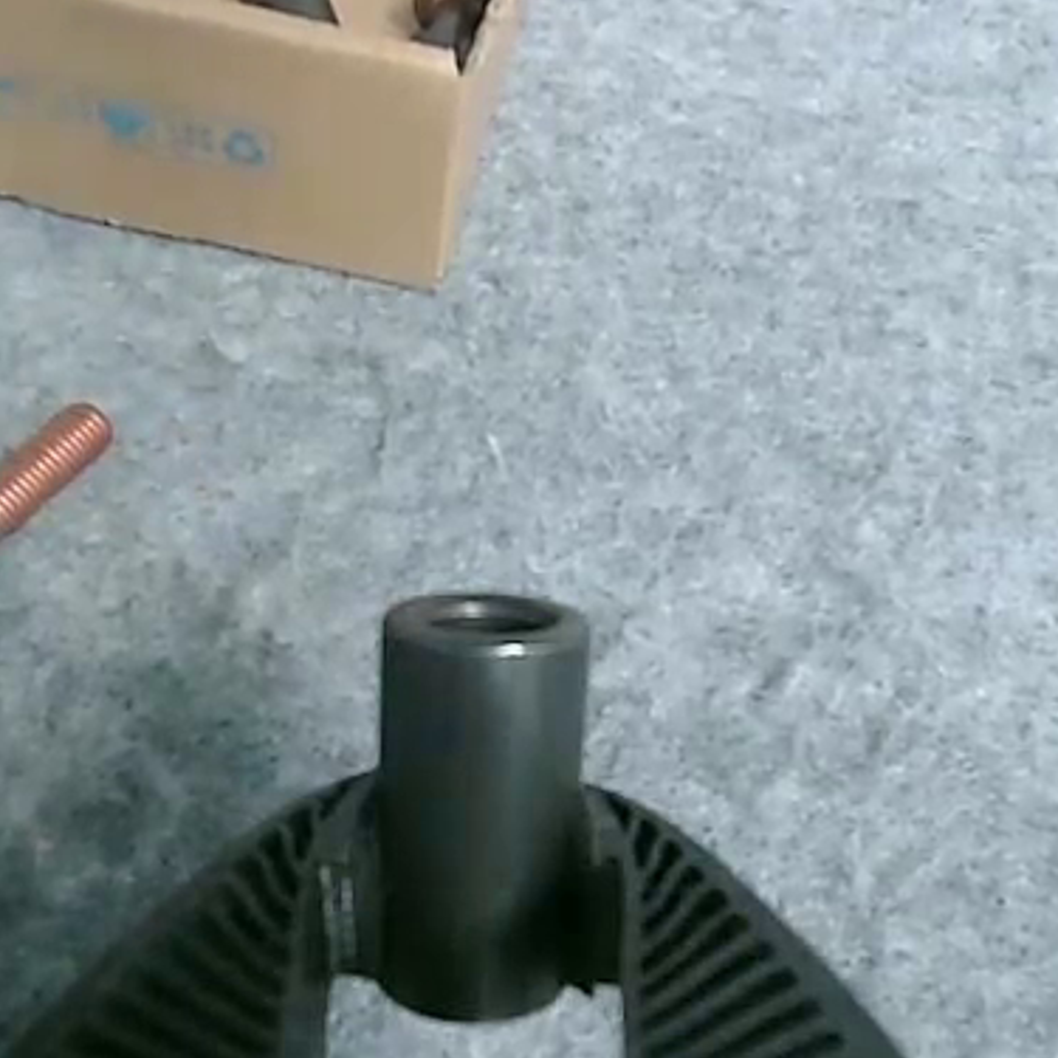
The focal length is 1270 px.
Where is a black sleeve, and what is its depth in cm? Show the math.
Pixel: (486, 740)
Edges: (483, 593), (483, 1019)
Size in pixels = 1019 - 593 = 426 px
Actual size ≈ 3.9 cm
Distance from the camera = focal length · actual size / size in pixels = 1270 · 3.9 / 426 = 11.6 cm
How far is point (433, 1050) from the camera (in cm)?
17.2
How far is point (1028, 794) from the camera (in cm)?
20.6
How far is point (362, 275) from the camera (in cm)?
25.2
